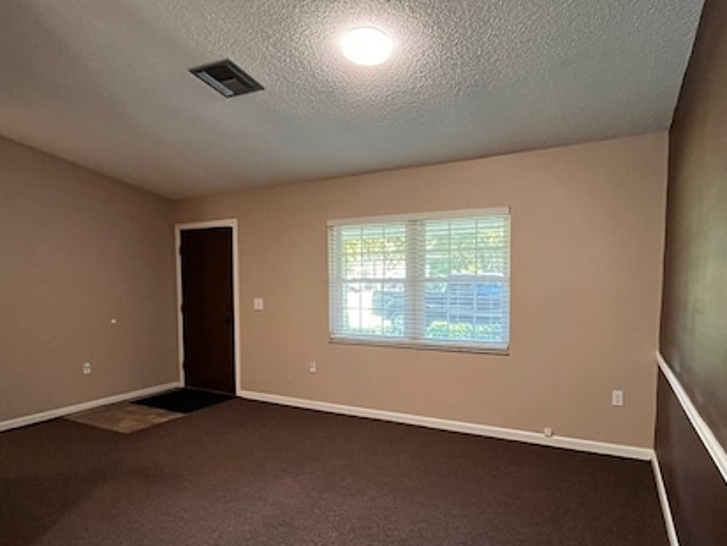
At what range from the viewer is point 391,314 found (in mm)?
4482

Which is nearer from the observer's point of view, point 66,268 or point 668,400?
point 668,400

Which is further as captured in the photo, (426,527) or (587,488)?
(587,488)

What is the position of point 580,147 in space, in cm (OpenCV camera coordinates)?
(162, -92, 365)

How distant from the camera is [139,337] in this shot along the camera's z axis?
547 cm

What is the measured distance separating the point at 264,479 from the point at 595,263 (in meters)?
2.85

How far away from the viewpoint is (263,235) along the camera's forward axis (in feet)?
17.1

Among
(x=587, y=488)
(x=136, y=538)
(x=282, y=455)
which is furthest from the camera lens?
(x=282, y=455)

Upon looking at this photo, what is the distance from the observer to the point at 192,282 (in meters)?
5.79

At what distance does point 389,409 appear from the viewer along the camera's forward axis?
4.44 metres

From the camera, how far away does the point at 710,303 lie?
1722 mm

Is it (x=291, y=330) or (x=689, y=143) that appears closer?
(x=689, y=143)

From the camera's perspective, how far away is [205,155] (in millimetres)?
4298

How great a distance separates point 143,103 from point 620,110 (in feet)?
10.3

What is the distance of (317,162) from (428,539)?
315 centimetres

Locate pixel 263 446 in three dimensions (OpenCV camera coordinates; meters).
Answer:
(-0.81, 1.41, 3.73)

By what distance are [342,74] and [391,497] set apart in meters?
2.52

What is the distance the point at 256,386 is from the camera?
17.3ft

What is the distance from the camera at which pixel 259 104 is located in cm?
327

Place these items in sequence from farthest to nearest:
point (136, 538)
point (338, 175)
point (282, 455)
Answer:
point (338, 175), point (282, 455), point (136, 538)

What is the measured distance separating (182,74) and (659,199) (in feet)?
10.7

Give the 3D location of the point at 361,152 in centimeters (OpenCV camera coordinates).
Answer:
(-1, -98, 402)

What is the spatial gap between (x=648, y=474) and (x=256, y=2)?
143 inches
